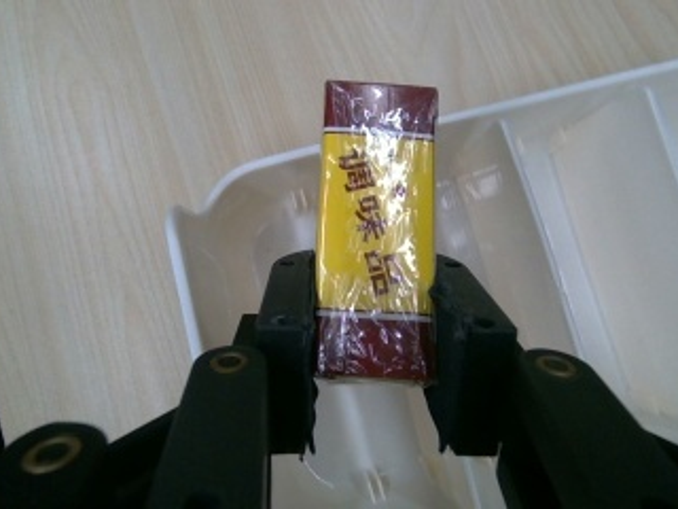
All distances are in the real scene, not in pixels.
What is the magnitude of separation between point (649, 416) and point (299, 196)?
0.19 metres

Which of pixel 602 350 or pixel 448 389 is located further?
pixel 602 350

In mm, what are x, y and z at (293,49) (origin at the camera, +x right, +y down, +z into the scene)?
(-22, -100, 223)

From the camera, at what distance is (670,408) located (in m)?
0.21

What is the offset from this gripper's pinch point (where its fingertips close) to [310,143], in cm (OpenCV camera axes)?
(-1.8, -6.2, 10.6)

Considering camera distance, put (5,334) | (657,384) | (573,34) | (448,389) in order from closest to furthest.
(448,389), (5,334), (657,384), (573,34)

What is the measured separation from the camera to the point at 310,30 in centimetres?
22.5

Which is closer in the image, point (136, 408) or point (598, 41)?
point (136, 408)

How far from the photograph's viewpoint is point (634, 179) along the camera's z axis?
22.6 centimetres

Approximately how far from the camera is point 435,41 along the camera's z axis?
230 millimetres

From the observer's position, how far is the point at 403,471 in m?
0.20

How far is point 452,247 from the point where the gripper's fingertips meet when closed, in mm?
116

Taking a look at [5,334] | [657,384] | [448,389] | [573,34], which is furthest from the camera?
[573,34]

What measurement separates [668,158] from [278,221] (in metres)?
0.19

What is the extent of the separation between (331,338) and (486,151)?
168 millimetres

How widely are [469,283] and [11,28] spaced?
0.25m

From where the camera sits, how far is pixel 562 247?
222 millimetres

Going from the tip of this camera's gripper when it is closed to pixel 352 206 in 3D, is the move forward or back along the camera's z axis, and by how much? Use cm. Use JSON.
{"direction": "back", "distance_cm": 1.8}

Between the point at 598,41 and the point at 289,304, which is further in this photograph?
the point at 598,41

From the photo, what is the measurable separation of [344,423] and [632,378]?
135mm

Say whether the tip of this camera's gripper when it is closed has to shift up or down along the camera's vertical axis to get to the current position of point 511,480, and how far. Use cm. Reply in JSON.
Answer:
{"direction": "down", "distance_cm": 2.7}

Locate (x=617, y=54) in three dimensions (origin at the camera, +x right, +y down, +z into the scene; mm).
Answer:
(140, -101, 237)

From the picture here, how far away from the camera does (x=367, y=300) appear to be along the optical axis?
3.58 inches

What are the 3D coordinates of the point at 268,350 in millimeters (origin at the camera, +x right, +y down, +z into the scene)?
(-12, 16, 76)

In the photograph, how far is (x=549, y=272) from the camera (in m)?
0.22

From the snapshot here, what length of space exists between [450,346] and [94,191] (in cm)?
18.8

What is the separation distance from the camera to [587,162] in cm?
22.7
